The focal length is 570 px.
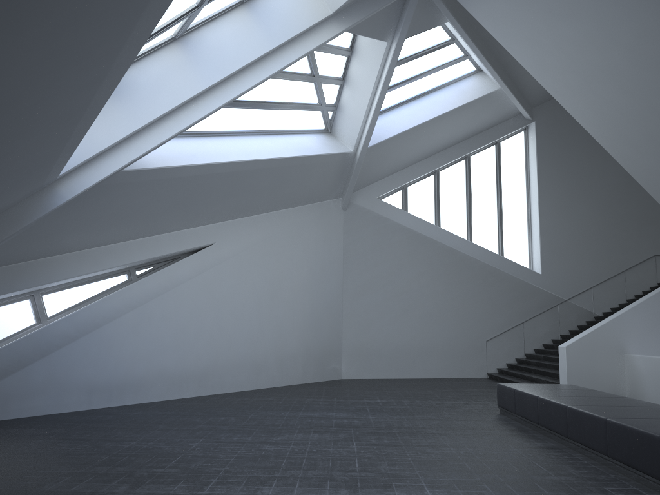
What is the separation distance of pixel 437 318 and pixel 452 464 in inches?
516

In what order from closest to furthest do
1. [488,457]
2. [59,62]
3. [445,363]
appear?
1. [59,62]
2. [488,457]
3. [445,363]

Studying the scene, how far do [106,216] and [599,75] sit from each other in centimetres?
1035

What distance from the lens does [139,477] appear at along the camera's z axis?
595 centimetres

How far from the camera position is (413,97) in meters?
19.0

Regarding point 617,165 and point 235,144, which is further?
point 617,165

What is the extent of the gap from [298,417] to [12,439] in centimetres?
446

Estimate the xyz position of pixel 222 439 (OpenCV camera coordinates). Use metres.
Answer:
(-1.51, 2.71, 8.06)

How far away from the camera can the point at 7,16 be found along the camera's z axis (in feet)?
9.27

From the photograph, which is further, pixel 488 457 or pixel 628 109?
pixel 628 109

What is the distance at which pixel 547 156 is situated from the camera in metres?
21.8

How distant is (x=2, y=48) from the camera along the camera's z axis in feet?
10.3

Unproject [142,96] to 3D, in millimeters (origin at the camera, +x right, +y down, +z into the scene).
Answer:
(-3293, -2658, 10052)

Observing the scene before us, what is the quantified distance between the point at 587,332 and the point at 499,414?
4114mm

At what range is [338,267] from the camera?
61.7ft

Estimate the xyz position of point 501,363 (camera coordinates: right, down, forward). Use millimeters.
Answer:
(6031, 4062, 20067)

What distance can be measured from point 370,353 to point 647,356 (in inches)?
332

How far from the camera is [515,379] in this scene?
56.3 feet

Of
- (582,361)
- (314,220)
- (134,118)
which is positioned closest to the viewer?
(134,118)

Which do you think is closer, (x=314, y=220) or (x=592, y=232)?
(x=314, y=220)

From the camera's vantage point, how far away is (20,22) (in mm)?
2987

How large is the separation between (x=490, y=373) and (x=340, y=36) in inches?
480

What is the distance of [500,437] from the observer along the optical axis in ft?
27.9
